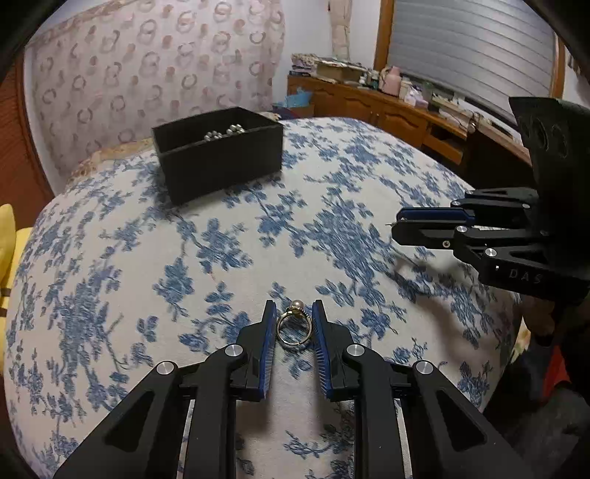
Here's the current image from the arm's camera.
Query: Identify the one closer to the camera: the spot at pixel (447, 232) or the spot at pixel (354, 377).
Result: spot at pixel (354, 377)
Query: Camera distance of the spot at pixel (200, 306)? Report lengths in cm. A rough figure will do.
Result: 13
Query: Camera-to-spot at pixel (241, 409) range? Report lengths in cm. A rough figure will do.
Result: 9
Query: Does the gap between the lens and the spot at pixel (180, 98) exceed 320 centimeters?
Result: No
Query: Need to know if the spot at pixel (431, 145) is further from the camera than the spot at pixel (275, 287).
Result: Yes
Query: Say how far the spot at pixel (200, 306) is from the spot at pixel (275, 287). Report lengths in cm. A rough figure will do.
Result: 5
